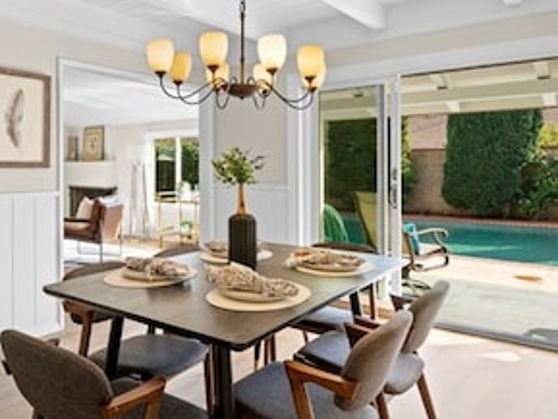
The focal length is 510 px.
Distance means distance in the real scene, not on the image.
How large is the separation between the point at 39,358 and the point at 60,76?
2.81 metres

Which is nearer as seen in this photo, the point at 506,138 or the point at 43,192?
the point at 43,192

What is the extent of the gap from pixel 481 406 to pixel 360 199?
1.98 m

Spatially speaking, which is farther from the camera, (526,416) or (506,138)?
(506,138)

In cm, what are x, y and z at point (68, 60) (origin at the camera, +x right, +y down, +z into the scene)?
(-157, -111, 351)

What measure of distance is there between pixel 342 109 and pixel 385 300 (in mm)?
1613

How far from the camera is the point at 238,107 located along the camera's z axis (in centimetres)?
472

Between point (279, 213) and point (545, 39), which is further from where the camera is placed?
point (279, 213)

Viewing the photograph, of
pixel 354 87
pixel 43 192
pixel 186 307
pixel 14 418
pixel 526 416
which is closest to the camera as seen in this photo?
pixel 186 307

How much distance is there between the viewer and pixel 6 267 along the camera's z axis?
3.16 metres

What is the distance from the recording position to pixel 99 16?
364 cm

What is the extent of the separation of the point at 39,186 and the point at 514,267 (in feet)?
18.9

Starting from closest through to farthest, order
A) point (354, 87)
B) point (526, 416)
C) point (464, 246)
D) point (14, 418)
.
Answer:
1. point (14, 418)
2. point (526, 416)
3. point (354, 87)
4. point (464, 246)

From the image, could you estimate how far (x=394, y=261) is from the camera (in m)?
2.62

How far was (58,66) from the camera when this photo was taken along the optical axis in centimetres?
342

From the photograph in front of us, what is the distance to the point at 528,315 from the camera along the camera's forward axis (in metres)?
4.74

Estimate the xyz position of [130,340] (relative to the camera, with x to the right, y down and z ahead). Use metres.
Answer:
(-0.68, 0.59, 2.25)

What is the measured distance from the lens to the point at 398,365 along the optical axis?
2.11m

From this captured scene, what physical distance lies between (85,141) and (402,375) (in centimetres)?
848

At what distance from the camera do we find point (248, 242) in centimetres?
224

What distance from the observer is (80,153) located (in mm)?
9286

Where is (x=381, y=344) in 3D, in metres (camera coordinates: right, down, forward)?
(0.25, 0.36, 1.52)

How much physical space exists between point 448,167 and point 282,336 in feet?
25.0
